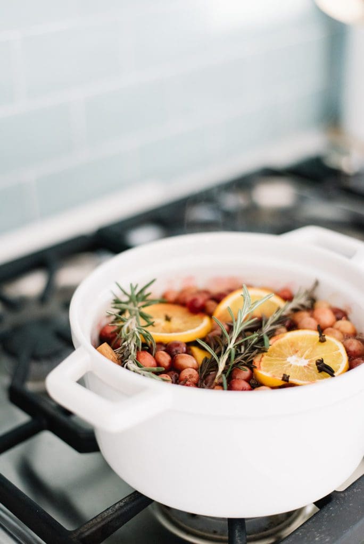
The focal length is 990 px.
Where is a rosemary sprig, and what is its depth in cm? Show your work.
Position in the image: (247, 336)
Endpoints: (200, 375), (316, 281)
Apparent size = √((316 - 200)² + (375 - 281)²) = 149 px
Real size ≈ 11.2 cm
Depth = focal length · real size / apparent size = 990 · 11.2 / 149 = 74.4 cm
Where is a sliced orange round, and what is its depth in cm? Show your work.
Position in the image: (299, 359)
Endpoints: (254, 369), (345, 350)
Apparent size = √((345 - 254)² + (369 - 350)²) = 93 px
Real size ≈ 6.8 cm
Depth = focal length · real size / apparent size = 990 · 6.8 / 93 = 72.4 cm
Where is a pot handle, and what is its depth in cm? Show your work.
Position in the image: (99, 404)
Endpoints: (47, 376), (156, 414)
Apparent size = √((156 - 47)² + (414 - 376)²) = 115 px
Real size ≈ 7.2 cm
Depth = focal length · real size / apparent size = 990 · 7.2 / 115 = 62.0 cm
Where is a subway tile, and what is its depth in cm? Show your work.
Position in the image: (85, 181)
Endpoints: (38, 200), (137, 162)
Apparent size = √((137 - 38)² + (200 - 162)²) = 106 px
Real size ≈ 13.2 cm
Depth = focal length · real size / apparent size = 990 · 13.2 / 106 = 123.3 cm
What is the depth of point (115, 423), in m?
0.603
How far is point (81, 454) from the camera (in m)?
0.801
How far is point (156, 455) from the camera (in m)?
0.648
